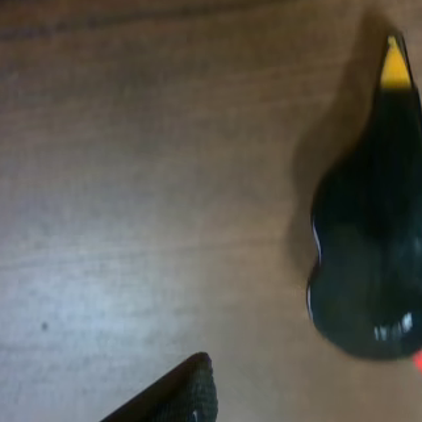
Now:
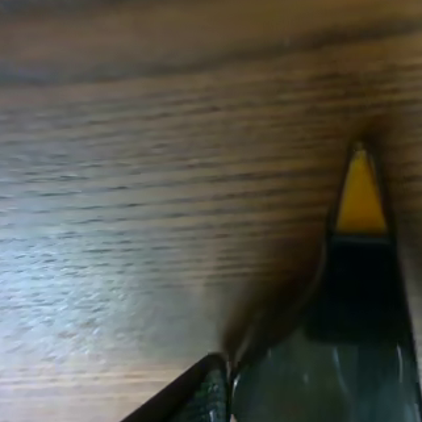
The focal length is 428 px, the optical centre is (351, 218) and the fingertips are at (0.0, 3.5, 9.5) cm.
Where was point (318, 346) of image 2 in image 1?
[369, 172]
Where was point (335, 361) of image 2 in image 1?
[379, 183]
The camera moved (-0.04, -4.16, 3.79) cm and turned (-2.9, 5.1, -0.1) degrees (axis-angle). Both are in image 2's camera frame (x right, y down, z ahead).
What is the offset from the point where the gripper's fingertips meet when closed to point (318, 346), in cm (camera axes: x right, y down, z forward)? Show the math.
Same point in image 1: (369, 172)
Lens distortion: small
Corrected for the turn = (369, 172) rotated by (2.9, -5.1, 0.1) degrees = (331, 150)
Shift in y = 150 - 346 = -196 px
Pixels from centre = 150 - 218 = -68 px
Depth = (focal length · move down - pixels from centre · move ahead) / shift = (428 · (-4.16) - (-68) · 3.79) / (-196) = (-1780.48 - (-257.72)) / (-196) = -1522.76 / (-196) = 7.8 cm
Right of the camera = (x - centre x) · depth / focal length = (318 - 351) · 7.8 / 428 = -0.6 cm
Down from the camera = (y - centre y) · depth / focal length = (346 - 218) · 7.8 / 428 = 2.3 cm
From the fingertips = (right, down, depth) - fingertips = (-0.6, 2.3, 7.8) - (0.0, 3.5, 9.5) = (-0.6, -1.2, -1.7) cm
Would closing now pinch that exact spot? maybe
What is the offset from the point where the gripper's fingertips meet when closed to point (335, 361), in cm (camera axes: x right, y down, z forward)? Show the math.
Same point in image 1: (379, 183)
Lens distortion: small
Corrected for the turn = (379, 183) rotated by (2.9, -5.1, 0.1) degrees = (341, 161)
Shift in y = 161 - 361 = -200 px
Pixels from centre = 161 - 218 = -57 px
Depth = (focal length · move down - pixels from centre · move ahead) / shift = (428 · (-4.16) - (-57) · 3.79) / (-200) = (-1780.48 - (-216.03)) / (-200) = -1564.45 / (-200) = 7.8 cm
Right of the camera = (x - centre x) · depth / focal length = (335 - 351) · 7.8 / 428 = -0.3 cm
Down from the camera = (y - centre y) · depth / focal length = (361 - 218) · 7.8 / 428 = 2.6 cm
From the fingertips = (right, down, depth) - fingertips = (-0.3, 2.6, 7.8) - (0.0, 3.5, 9.5) = (-0.3, -0.9, -1.7) cm
Would closing now pinch that exact spot? maybe
